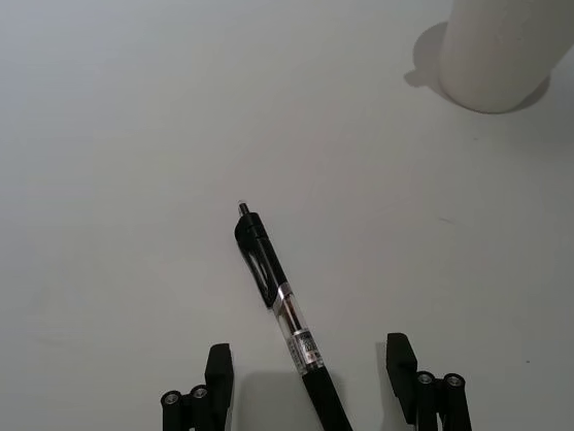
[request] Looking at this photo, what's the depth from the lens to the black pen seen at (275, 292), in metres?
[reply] It's 0.189 metres away.
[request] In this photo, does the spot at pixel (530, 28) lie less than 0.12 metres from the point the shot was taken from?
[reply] no
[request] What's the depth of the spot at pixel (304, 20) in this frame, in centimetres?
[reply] The camera is 29.6 centimetres from the spot at pixel (304, 20).
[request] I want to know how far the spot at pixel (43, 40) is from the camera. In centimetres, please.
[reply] The depth is 27.1 centimetres.
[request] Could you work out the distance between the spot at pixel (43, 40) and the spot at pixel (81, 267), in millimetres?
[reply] It comes to 171 millimetres.
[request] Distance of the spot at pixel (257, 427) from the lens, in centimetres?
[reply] About 16.9 centimetres from the camera.
